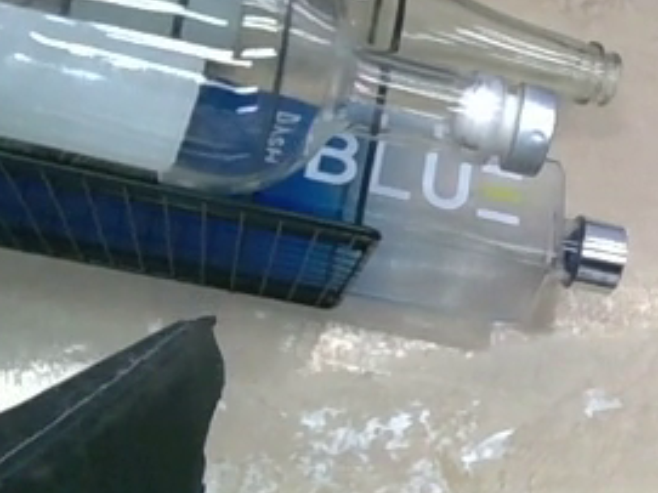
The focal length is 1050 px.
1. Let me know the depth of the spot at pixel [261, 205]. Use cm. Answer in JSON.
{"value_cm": 39.0}
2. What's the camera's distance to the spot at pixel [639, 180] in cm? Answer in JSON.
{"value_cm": 54.6}
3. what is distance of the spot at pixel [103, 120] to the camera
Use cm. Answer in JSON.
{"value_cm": 35.1}
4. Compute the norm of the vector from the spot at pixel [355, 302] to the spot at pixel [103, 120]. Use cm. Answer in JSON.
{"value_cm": 19.4}
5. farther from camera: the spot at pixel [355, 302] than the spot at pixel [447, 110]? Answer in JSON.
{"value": true}
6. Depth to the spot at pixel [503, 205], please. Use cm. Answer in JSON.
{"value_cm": 44.8}
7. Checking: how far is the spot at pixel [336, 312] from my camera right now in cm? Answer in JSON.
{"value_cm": 51.1}
